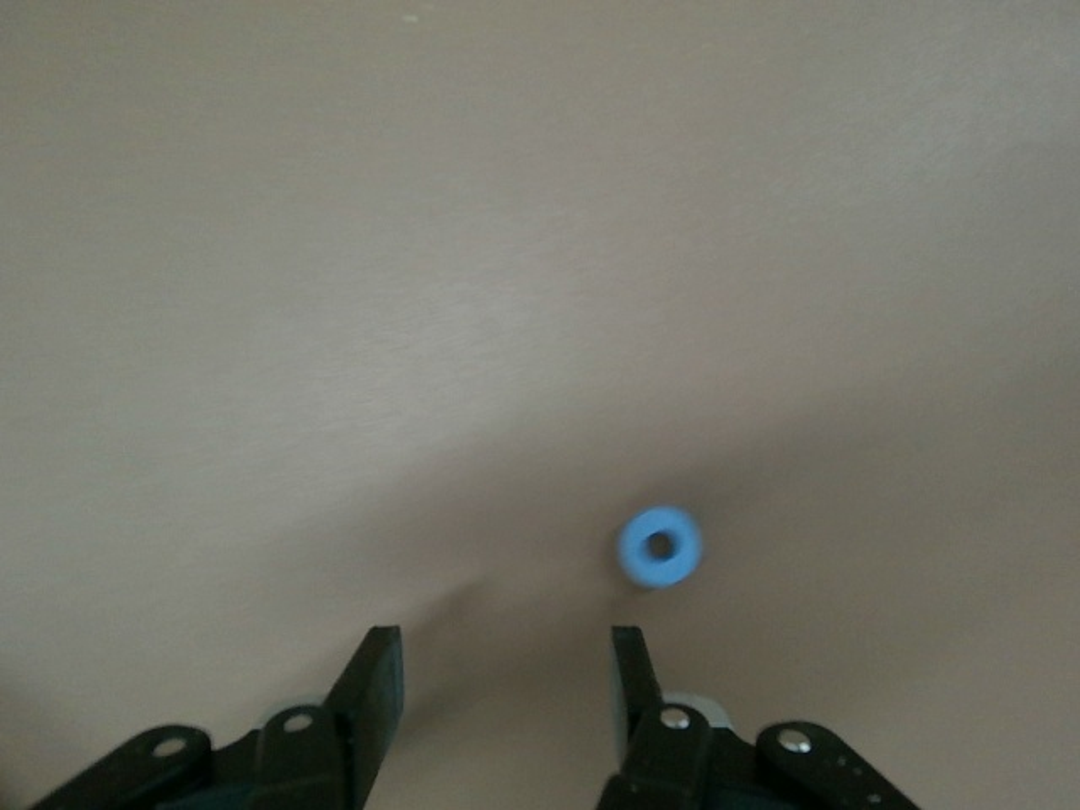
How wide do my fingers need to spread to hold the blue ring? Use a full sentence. The breadth of the blue ring is about 27 millimetres.
